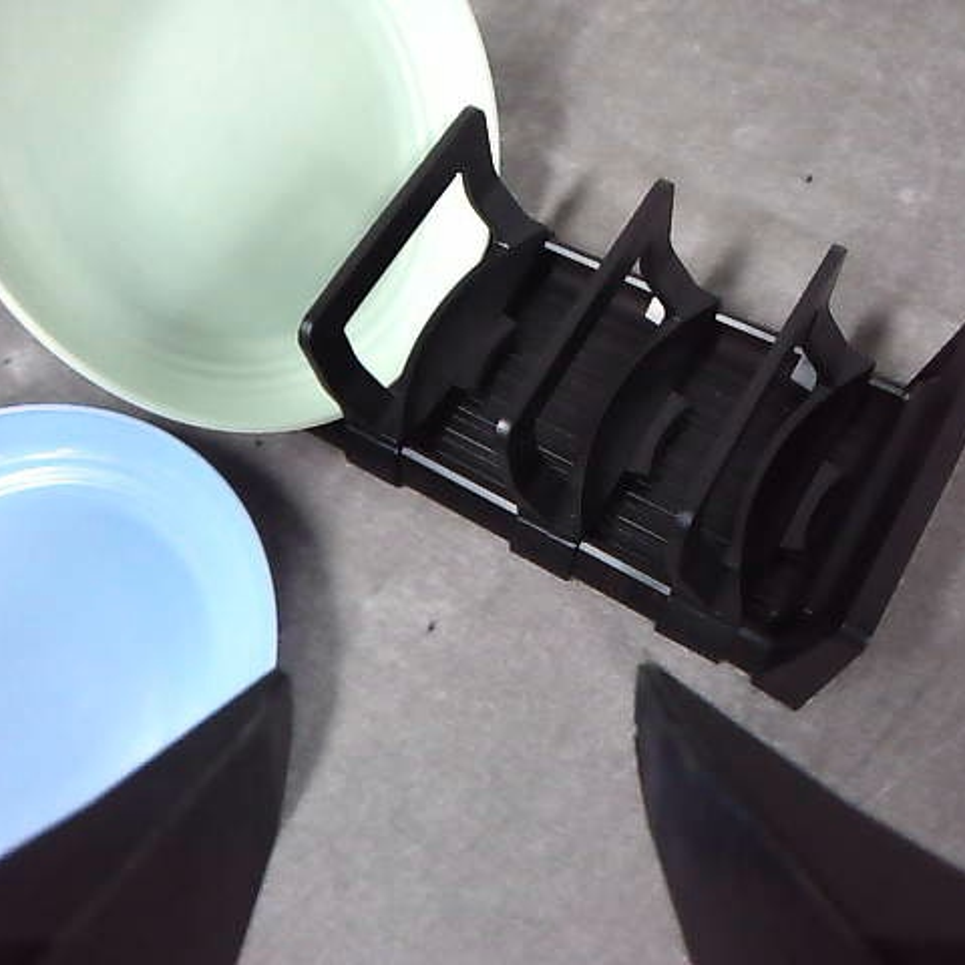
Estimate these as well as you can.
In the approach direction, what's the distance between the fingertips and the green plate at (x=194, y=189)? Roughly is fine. Close to 21 centimetres.
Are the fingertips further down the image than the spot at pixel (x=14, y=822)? No.
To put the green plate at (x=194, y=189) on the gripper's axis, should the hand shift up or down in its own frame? Move the gripper up.
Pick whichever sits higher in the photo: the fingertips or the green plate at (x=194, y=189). In the photo, the green plate at (x=194, y=189) appears higher than the fingertips.
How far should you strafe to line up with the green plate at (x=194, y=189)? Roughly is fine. Looks like 9 centimetres left.
